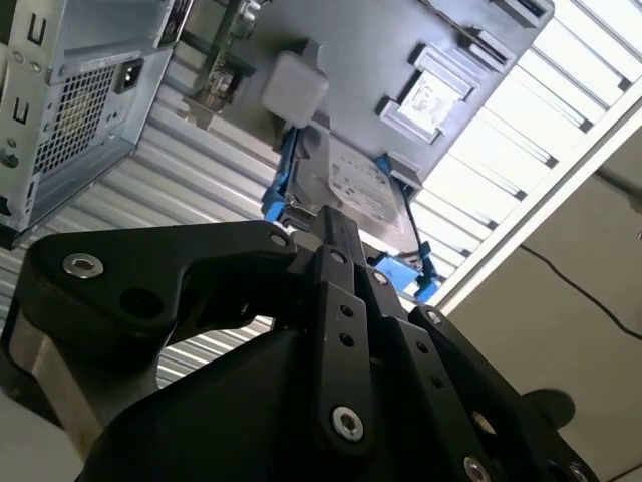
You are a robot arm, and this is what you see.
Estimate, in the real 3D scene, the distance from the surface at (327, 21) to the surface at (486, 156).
About 18.4 cm
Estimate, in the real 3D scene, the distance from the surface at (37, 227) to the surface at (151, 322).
About 21.6 cm
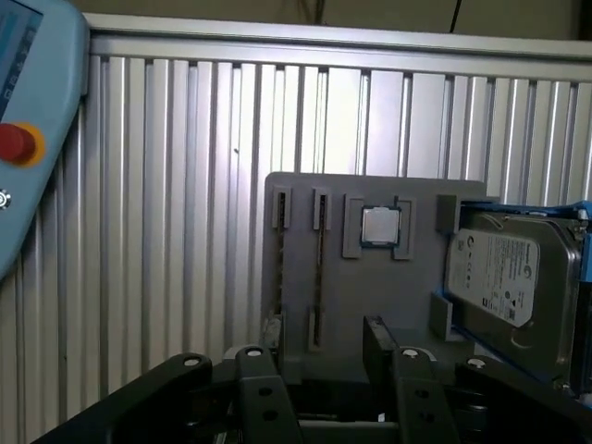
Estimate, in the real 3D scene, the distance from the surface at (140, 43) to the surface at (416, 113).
About 25.9 cm
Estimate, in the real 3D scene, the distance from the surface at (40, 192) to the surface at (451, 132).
About 37.1 cm
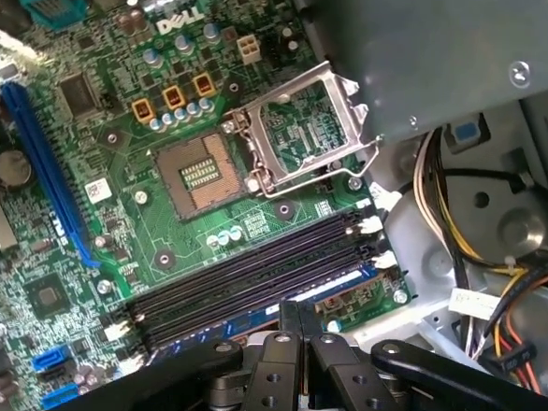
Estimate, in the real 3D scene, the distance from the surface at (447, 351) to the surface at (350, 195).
About 9.5 cm
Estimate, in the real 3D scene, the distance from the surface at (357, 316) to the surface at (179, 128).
About 15.1 cm
